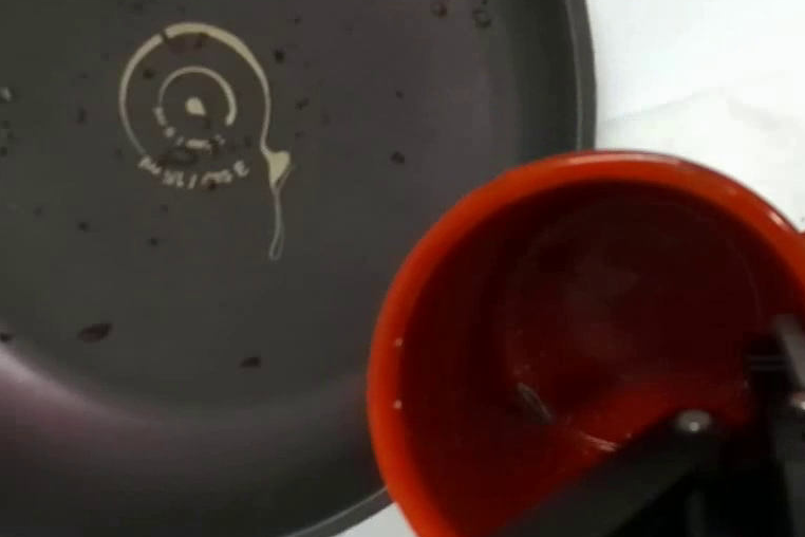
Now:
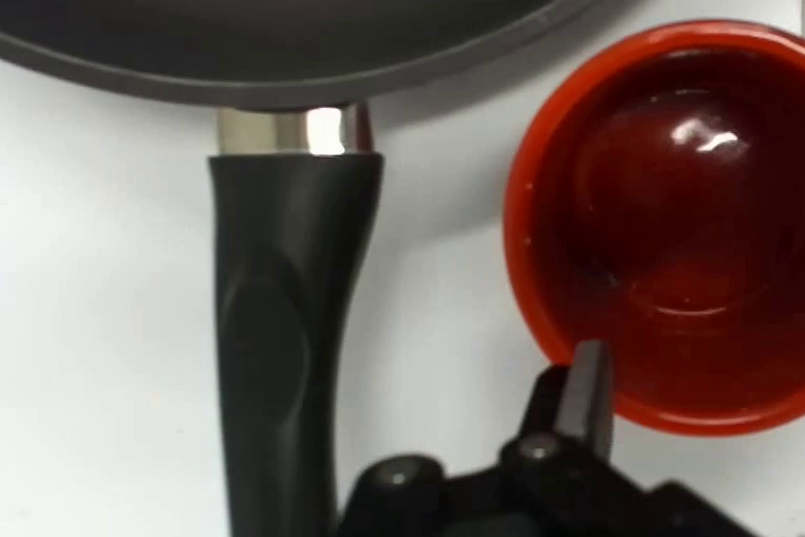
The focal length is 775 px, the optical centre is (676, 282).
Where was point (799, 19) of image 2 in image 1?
hidden
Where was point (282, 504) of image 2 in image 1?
out of view
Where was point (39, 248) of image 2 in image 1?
out of view
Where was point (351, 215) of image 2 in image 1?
out of view
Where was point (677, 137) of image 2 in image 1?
hidden
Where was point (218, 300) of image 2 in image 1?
out of view
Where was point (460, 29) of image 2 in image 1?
[345, 482]
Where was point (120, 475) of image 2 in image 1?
out of view
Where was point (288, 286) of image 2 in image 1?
out of view
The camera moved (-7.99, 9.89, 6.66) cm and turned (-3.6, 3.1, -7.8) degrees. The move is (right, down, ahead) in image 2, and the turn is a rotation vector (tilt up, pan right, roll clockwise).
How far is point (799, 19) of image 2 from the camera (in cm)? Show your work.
Match in image 1: hidden, so can't triangulate
Estimated depth ≈ 23.4 cm
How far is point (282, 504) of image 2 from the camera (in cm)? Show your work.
Match in image 1: out of view, so can't triangulate
Estimated depth ≈ 19.2 cm
